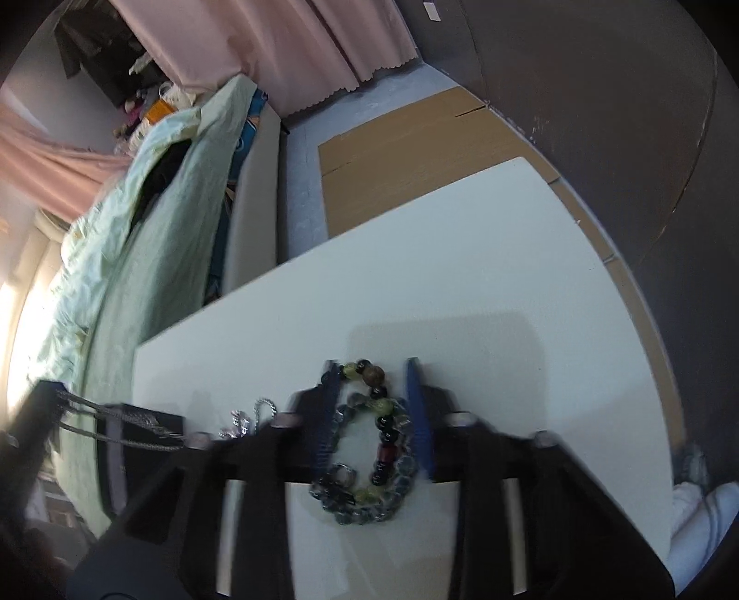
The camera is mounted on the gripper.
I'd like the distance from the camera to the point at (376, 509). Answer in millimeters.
104 millimeters from the camera.
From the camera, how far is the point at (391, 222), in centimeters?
Close to 17 centimeters.
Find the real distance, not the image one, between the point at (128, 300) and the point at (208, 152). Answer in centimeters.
My estimate is 44 centimeters.
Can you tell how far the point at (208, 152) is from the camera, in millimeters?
The depth is 586 millimeters.
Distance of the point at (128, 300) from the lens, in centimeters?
Looks like 36 centimeters.
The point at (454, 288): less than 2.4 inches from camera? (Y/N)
N.
